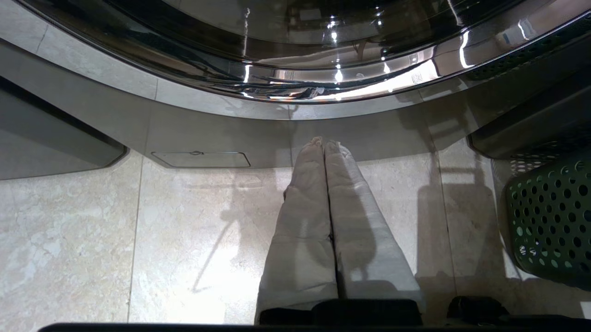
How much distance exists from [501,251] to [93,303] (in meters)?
0.85

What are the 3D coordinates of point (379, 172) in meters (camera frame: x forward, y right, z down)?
(0.679, 0.187, 0.011)

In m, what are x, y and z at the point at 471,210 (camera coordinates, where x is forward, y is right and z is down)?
(0.661, 0.384, 0.096)

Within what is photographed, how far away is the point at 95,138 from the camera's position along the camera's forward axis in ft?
1.85

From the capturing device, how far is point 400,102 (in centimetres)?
35.2

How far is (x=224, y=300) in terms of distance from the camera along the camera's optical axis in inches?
24.08

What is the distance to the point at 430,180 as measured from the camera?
677 millimetres

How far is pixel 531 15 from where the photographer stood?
0.810 feet

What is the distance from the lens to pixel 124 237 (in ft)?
2.09

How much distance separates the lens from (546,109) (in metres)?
0.48

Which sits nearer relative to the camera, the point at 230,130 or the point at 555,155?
the point at 230,130

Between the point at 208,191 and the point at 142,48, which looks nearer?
the point at 142,48

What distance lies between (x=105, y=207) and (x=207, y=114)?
44.2 cm

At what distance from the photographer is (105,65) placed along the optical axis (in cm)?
25.7

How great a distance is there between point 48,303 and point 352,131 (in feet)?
2.27

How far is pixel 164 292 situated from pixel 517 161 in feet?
2.68

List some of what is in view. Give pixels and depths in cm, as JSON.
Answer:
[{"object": "basket", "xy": [550, 216], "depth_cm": 52.0}]

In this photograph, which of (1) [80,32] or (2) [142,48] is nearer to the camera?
(1) [80,32]
